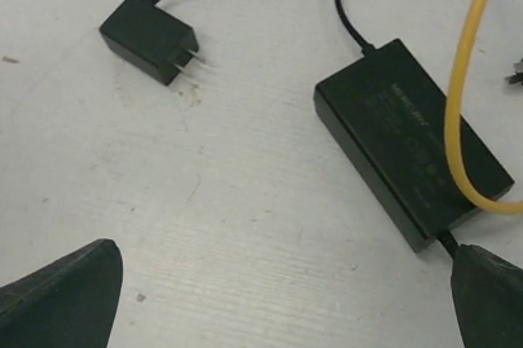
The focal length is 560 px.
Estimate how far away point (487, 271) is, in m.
0.123
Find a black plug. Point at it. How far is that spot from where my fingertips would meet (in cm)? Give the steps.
Where the fingertips would meet: pixel (284, 253), depth ~ 14.9 cm
Black plug: pixel (153, 42), depth ~ 33.8 cm
Forward = object depth - fingertip depth = 33.8 - 14.9 = 18.9 cm
Right of the fingertips ~ -8.3 cm
Down from the fingertips ~ -10.4 cm
Total distance = sqrt(forward**2 + right**2 + down**2) = sqrt(18.9**2 + (-8.3)**2 + (-10.4)**2) = 23.1 cm
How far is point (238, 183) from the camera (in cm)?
33.3
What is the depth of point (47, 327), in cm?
10.4
